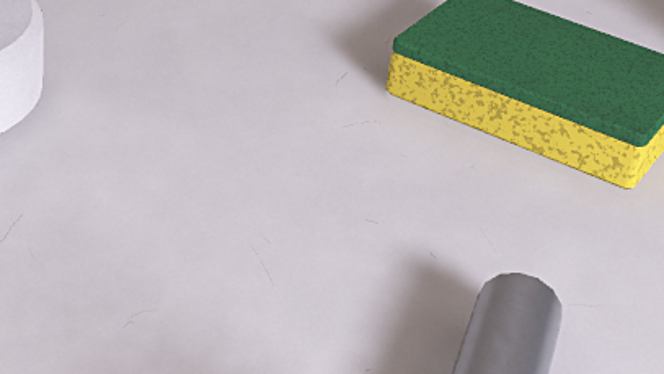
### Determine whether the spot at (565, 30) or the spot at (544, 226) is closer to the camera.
The spot at (544, 226).

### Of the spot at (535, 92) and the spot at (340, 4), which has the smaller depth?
The spot at (535, 92).

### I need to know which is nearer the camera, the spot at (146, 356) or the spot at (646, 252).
The spot at (146, 356).

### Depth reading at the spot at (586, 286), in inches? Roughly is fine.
18 in.

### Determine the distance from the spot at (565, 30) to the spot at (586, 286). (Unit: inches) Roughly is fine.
6 in.

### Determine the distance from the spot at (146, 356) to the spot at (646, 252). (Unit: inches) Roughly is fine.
7 in.

